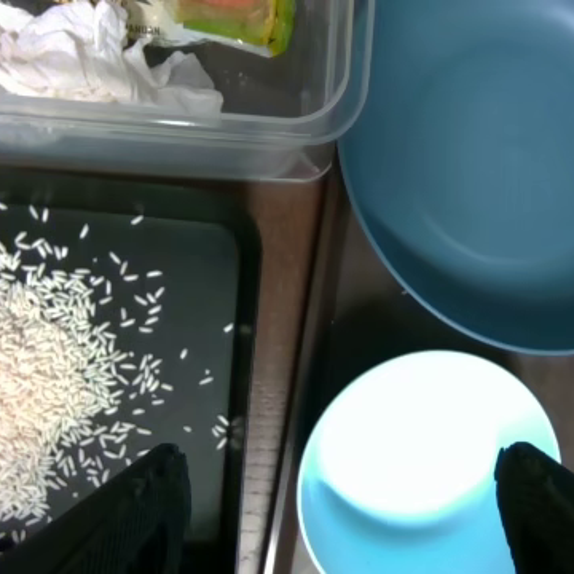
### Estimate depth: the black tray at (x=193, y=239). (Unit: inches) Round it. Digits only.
10

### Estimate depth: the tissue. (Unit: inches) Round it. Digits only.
8

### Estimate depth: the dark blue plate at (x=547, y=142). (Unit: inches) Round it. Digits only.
11

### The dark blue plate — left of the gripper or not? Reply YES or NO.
NO

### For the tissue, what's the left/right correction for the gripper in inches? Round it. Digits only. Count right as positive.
-5

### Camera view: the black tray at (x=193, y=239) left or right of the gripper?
left

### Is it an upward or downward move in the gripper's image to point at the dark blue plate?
up

